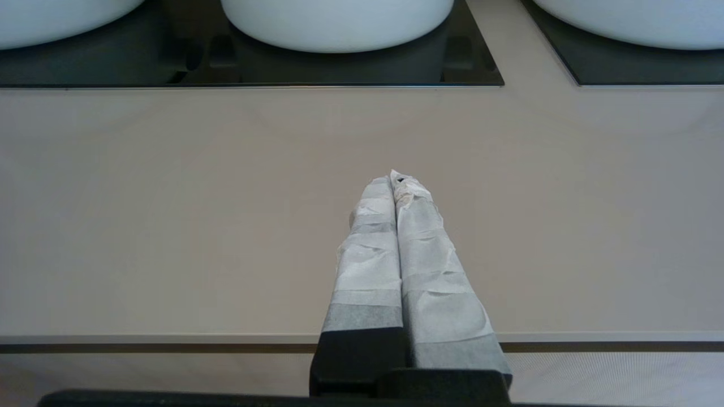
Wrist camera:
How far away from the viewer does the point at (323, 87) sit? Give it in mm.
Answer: 383 millimetres
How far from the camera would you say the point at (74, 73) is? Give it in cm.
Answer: 39.9 centimetres
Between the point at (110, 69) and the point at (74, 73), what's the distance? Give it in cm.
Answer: 3.8 centimetres
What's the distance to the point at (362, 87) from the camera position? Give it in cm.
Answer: 38.4 centimetres
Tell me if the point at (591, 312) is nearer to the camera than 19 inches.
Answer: Yes
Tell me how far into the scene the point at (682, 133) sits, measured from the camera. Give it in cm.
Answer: 34.3 centimetres
